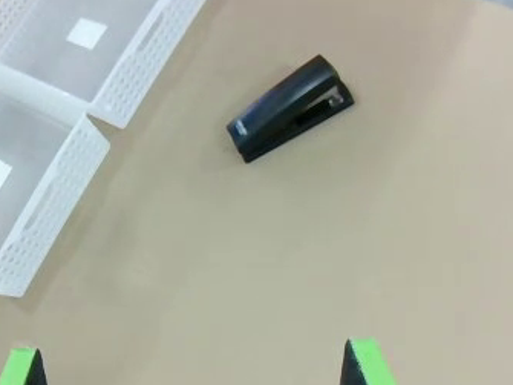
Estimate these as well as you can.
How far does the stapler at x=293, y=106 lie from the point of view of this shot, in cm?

It's 48.1 cm away.

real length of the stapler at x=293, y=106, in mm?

I'd put the stapler at x=293, y=106 at 110 mm.

